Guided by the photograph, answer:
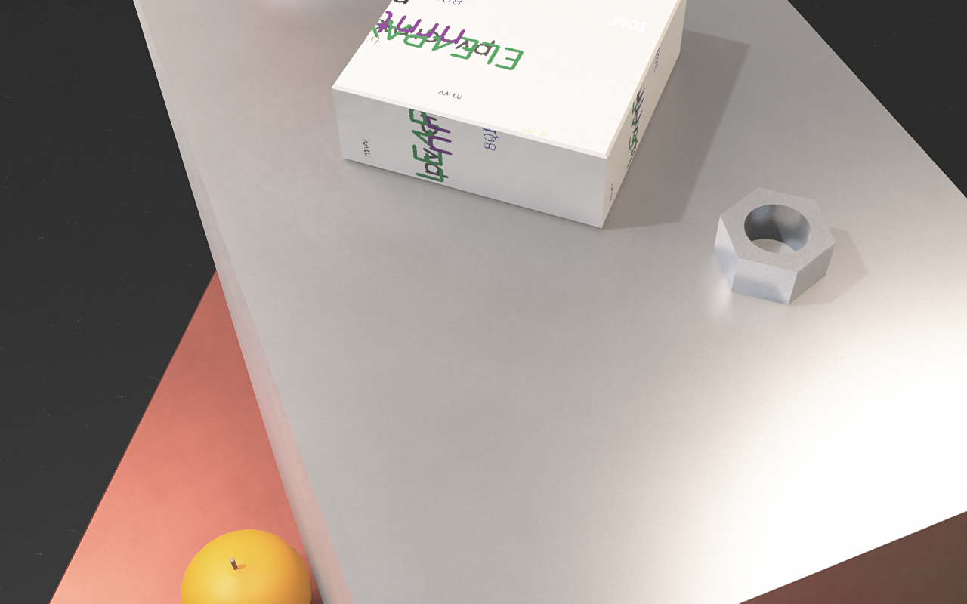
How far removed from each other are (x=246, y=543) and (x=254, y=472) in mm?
107

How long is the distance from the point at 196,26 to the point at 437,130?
11.0cm

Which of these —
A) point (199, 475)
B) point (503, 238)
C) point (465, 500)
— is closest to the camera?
point (465, 500)

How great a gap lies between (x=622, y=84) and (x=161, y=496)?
0.54 metres

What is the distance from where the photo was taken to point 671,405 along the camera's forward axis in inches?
11.41

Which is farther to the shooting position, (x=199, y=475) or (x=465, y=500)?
(x=199, y=475)

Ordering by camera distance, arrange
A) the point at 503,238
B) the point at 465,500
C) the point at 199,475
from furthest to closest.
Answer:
the point at 199,475, the point at 503,238, the point at 465,500

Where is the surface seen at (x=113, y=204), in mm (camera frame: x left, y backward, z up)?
(590, -1914, 155)

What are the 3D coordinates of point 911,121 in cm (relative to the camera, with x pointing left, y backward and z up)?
(-71.0, -199.0, 30.0)

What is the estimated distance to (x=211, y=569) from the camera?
2.160ft

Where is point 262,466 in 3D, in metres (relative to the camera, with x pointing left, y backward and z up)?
(0.143, -0.775, -0.107)

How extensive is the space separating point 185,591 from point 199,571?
0.01 m

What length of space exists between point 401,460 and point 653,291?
8.1 cm

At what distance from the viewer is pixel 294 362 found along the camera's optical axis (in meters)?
0.30

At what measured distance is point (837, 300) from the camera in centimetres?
30.8

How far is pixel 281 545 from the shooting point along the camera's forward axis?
67.8 cm

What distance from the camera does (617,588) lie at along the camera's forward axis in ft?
0.86

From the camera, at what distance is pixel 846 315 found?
12.02 inches

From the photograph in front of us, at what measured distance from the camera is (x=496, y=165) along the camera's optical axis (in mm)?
322

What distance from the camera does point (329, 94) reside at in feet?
1.19

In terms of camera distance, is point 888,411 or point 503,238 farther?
point 503,238

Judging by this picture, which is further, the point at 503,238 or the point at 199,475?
the point at 199,475

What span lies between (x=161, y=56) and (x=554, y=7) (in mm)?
126
